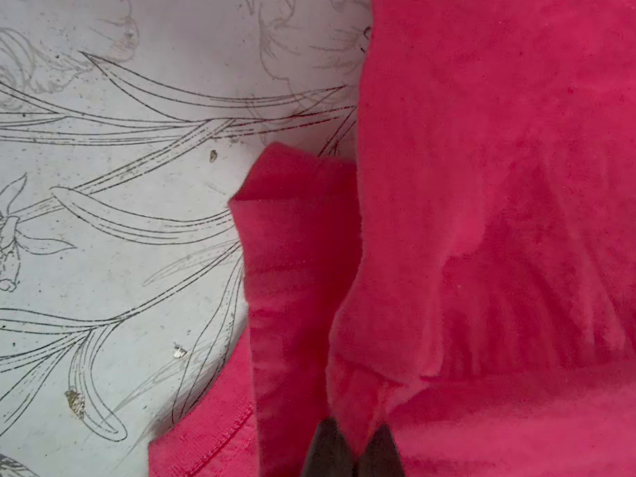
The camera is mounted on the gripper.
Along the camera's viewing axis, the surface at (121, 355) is 19 centimeters out.
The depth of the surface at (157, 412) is 19 centimeters.
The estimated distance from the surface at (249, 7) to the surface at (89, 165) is 7 centimeters.
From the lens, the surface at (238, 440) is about 19 centimeters away.
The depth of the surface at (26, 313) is 18 centimeters.
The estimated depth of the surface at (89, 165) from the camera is 17 centimeters.
